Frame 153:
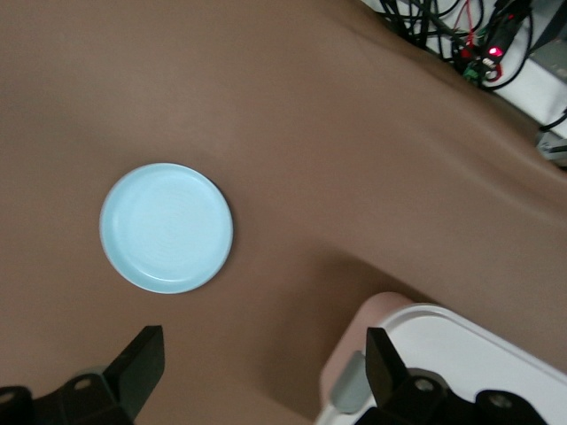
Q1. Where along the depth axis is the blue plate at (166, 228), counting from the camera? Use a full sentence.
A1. The estimated depth of the blue plate at (166, 228) from the camera is 49.9 cm.

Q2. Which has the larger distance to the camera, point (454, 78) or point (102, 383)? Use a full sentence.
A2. Of the pair point (454, 78) and point (102, 383), the one farther out is point (454, 78).

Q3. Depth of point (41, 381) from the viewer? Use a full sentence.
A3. Point (41, 381) appears at a camera distance of 52.0 cm.

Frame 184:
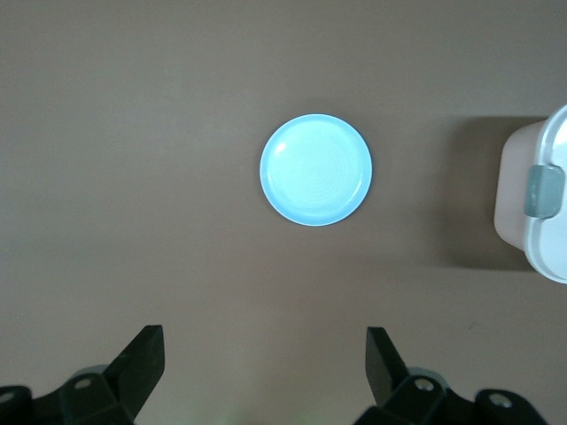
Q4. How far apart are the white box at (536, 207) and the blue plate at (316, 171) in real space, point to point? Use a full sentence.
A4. The 3D distance between the white box at (536, 207) and the blue plate at (316, 171) comes to 31.4 cm.

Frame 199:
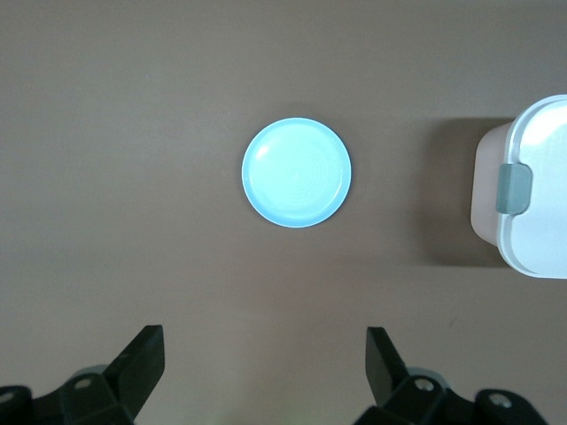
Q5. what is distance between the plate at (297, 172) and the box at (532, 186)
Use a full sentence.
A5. The segment joining the plate at (297, 172) and the box at (532, 186) has a length of 33.8 cm.

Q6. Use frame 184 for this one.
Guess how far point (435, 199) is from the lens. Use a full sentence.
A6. The depth of point (435, 199) is 58.5 cm.

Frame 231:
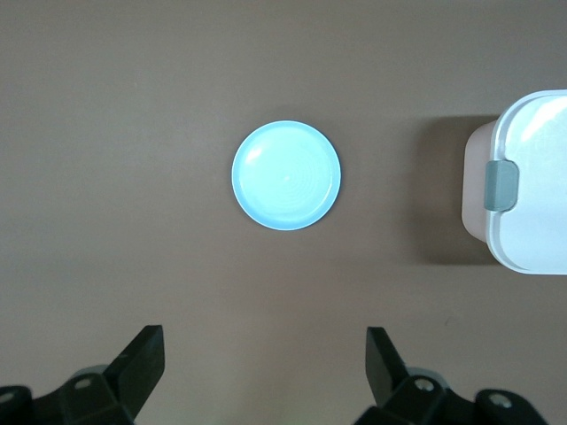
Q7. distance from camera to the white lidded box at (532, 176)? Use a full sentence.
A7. The camera sees the white lidded box at (532, 176) at a depth of 43.7 cm.

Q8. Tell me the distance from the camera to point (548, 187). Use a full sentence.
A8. The camera is separated from point (548, 187) by 43.9 cm.

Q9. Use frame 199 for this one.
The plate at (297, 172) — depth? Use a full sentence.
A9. Seen from the camera, the plate at (297, 172) lies at a depth of 59.7 cm.

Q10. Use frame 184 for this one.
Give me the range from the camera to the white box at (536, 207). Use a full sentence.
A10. Looking through the camera, the white box at (536, 207) is about 42.6 cm away.

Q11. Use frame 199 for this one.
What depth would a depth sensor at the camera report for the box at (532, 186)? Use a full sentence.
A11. The box at (532, 186) lies at roughly 43.8 cm from the camera.

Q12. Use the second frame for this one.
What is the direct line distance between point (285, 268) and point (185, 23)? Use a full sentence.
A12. From point (285, 268) to point (185, 23) it is 45.3 cm.

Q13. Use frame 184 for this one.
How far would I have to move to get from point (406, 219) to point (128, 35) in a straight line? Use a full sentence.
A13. The real-world distance between point (406, 219) and point (128, 35) is approximately 57.3 cm.

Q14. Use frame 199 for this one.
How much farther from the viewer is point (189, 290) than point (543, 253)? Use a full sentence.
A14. Point (189, 290) sits deeper in the scene than point (543, 253), by 19.0 cm.

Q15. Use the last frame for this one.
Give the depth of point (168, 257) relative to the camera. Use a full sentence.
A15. Point (168, 257) lies at roughly 63.3 cm from the camera.

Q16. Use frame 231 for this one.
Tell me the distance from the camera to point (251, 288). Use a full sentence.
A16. Point (251, 288) is at a depth of 63.4 cm.

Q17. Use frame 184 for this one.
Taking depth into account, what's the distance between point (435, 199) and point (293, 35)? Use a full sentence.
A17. The Euclidean distance from point (435, 199) to point (293, 35) measures 36.4 cm.

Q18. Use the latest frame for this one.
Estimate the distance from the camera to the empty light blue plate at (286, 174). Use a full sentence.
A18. The depth of the empty light blue plate at (286, 174) is 59.8 cm.

